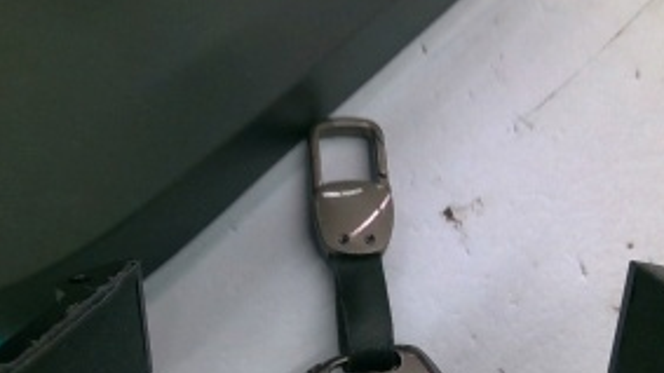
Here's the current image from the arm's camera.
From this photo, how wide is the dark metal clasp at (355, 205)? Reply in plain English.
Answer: About 2.0cm, judging by the image.
